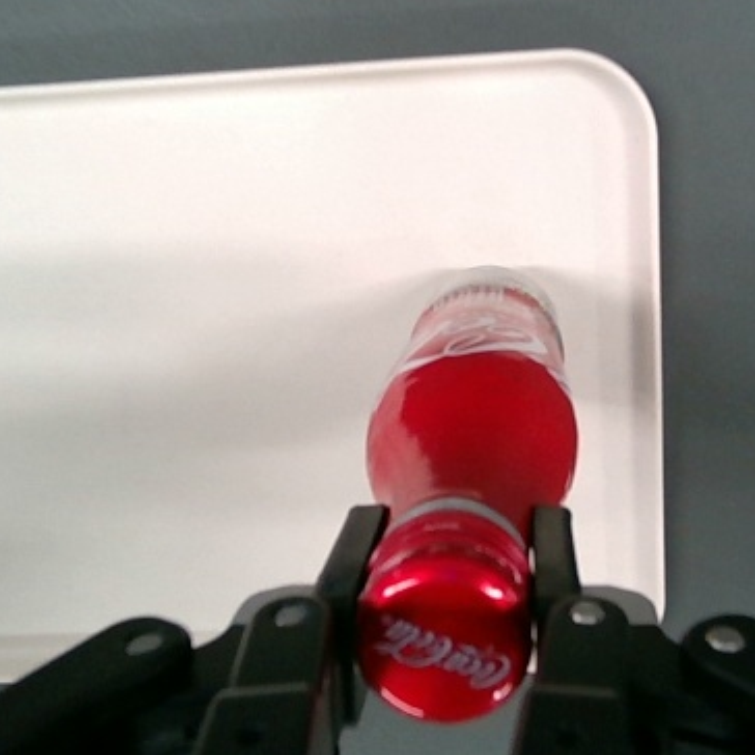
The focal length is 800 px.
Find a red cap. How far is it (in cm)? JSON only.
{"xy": [444, 602], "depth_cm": 12.3}
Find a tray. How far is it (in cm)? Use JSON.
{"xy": [123, 305], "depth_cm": 33.0}
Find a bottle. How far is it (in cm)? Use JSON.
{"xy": [473, 422], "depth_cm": 17.6}
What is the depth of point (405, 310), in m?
0.33
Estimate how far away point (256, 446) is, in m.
0.34
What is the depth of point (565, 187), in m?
0.32
